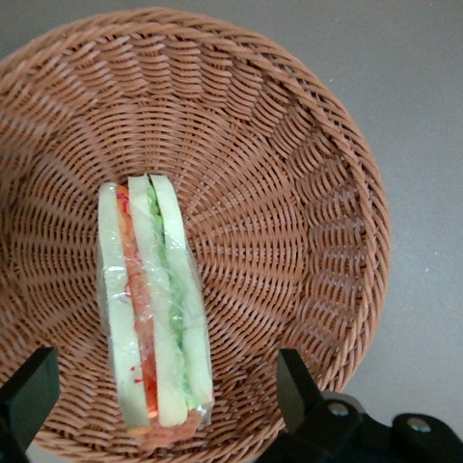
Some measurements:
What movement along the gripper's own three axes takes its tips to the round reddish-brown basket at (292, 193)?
3.1 inches right, 2.6 inches up and 4.5 inches forward.
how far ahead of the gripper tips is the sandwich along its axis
The sandwich is 1.1 inches ahead.
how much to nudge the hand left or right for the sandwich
For the sandwich: 0.4 inches left.
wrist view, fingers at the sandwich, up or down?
The gripper should go up.
